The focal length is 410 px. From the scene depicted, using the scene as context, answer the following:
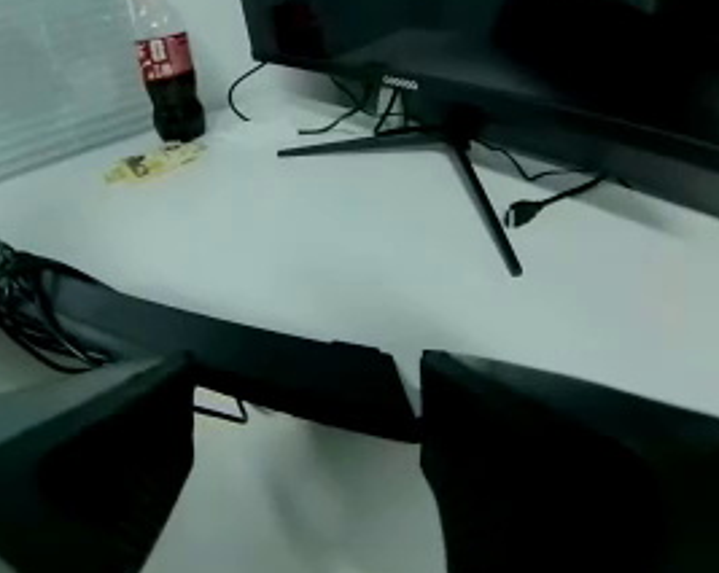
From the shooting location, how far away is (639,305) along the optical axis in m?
0.270

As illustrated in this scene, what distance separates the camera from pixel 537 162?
0.435 metres

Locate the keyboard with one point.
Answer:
[216,348]

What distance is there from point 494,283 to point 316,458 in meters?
0.172

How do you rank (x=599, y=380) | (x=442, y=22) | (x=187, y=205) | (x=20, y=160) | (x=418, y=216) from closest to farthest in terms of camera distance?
(x=599, y=380), (x=442, y=22), (x=418, y=216), (x=187, y=205), (x=20, y=160)

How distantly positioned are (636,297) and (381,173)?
0.274 m

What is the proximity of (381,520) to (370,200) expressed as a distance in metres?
0.286

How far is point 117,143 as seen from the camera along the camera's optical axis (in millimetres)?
581

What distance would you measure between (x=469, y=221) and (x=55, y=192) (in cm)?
51.9

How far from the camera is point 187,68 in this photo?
494 millimetres

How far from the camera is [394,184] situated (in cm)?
42.0

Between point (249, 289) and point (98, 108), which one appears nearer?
point (249, 289)

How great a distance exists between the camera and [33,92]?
0.488m

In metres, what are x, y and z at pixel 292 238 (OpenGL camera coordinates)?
(-0.059, 0.042, -0.357)

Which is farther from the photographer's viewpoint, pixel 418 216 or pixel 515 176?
pixel 515 176

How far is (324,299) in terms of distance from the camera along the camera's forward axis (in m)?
0.297

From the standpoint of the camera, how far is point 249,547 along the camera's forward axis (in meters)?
0.177

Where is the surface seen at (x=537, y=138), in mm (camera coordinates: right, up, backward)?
(201, 154, -420)
